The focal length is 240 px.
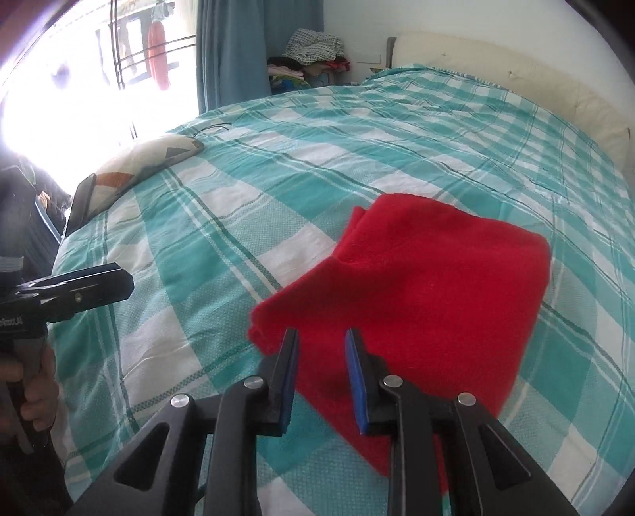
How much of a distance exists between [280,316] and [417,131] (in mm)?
589

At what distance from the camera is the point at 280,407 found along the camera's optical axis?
0.07 meters

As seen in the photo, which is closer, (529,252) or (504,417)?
(504,417)

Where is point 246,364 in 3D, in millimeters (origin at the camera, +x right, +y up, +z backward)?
(-55, -68, -168)

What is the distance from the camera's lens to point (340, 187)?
0.30 metres

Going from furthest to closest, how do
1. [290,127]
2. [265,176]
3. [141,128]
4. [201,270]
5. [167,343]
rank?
[141,128], [290,127], [265,176], [201,270], [167,343]

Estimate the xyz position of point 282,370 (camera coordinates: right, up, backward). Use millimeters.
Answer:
(-14, -37, -86)

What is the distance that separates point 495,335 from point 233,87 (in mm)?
1893

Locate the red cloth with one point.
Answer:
(429, 285)

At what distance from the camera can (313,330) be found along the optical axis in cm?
17.1

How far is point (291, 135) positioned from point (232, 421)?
0.55 metres

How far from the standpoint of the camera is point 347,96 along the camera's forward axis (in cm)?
88.5

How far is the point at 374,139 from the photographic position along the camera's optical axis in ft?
1.41

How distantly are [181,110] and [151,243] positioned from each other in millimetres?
2122

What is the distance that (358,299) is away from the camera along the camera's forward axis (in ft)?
0.59

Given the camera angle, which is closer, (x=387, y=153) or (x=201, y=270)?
(x=201, y=270)

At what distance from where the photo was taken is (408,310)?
165 mm

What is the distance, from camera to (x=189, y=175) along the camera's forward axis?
1.326 ft
